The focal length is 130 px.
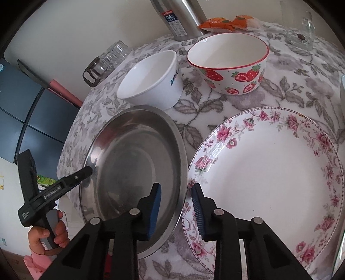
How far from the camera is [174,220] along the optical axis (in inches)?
4.30

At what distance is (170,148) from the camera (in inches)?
6.67

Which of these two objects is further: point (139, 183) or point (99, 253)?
point (139, 183)

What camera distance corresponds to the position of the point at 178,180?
15.2cm

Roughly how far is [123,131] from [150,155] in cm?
8.1

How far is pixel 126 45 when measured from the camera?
47.4cm

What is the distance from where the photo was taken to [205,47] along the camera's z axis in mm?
159

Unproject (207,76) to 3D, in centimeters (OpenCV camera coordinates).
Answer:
(3.9, -9.1, 13.6)

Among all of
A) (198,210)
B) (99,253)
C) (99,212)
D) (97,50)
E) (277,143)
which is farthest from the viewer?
(97,50)

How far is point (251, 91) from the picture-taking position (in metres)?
0.15

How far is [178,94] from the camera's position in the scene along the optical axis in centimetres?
20.0

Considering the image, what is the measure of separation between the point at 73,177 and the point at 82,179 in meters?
0.02

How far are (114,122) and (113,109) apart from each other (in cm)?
11.4

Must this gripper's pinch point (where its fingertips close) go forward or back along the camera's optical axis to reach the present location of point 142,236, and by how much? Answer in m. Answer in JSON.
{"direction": "back", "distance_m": 0.065}

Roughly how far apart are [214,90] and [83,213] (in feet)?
1.03

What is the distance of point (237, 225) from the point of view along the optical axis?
6.8 cm

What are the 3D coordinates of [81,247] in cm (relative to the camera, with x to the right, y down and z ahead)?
(-5.1, 5.2, 4.4)

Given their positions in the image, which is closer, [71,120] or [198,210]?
[198,210]

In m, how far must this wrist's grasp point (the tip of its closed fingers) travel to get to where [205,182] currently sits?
0.03

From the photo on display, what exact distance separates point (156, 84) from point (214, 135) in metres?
0.10

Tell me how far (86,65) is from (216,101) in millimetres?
978

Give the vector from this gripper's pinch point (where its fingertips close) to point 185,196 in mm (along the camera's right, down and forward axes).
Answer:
(8, 4, -14)

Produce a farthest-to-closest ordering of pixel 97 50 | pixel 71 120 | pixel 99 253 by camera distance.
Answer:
pixel 71 120
pixel 97 50
pixel 99 253

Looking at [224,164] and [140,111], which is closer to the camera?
[224,164]

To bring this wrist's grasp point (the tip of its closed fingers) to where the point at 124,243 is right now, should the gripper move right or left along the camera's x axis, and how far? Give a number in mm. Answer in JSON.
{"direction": "left", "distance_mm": 26}

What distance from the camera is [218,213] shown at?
0.07 meters

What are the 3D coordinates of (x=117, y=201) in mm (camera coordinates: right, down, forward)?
(-94, 82, 194)
